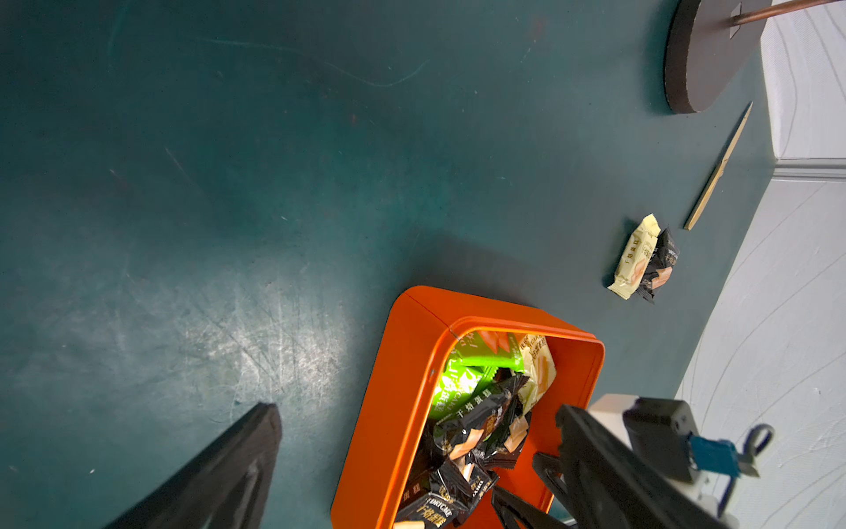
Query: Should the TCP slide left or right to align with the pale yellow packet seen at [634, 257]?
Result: right
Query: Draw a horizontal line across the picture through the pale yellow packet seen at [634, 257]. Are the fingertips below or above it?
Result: below
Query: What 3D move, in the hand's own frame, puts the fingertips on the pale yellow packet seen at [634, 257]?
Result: 240 mm to the right / 61 mm down / 232 mm forward
